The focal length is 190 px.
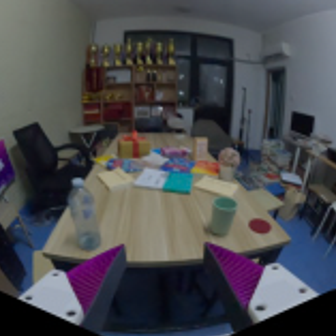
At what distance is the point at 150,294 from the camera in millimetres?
1033

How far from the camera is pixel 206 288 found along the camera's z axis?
40.95 inches

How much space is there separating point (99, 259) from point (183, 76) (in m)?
3.95

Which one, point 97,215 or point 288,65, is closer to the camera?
point 97,215

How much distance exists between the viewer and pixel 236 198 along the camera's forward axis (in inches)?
32.04

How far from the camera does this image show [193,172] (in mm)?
1049

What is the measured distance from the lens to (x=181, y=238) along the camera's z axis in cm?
56.0

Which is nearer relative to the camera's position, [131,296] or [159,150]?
[131,296]

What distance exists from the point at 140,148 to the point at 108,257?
3.754 feet

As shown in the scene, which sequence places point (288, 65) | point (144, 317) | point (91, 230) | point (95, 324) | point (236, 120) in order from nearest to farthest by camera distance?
point (95, 324)
point (91, 230)
point (144, 317)
point (288, 65)
point (236, 120)

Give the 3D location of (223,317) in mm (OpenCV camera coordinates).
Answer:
(353, 930, 838)

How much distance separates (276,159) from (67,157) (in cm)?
282.1

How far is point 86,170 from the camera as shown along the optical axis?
1.82 metres

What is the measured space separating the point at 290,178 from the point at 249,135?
88.56 inches

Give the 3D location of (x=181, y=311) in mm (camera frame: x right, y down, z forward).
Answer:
(84, 894, 911)

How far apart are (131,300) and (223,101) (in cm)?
392.5

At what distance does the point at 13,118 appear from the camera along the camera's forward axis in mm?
1338

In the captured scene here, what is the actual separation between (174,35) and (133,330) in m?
4.43

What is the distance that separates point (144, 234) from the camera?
0.57 meters

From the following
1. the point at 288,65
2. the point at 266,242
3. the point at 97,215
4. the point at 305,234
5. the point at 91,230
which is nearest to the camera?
the point at 91,230

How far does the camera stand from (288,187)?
6.545ft

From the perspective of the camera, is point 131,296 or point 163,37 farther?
point 163,37

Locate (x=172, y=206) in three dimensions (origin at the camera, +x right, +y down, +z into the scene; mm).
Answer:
(17, 154, 742)
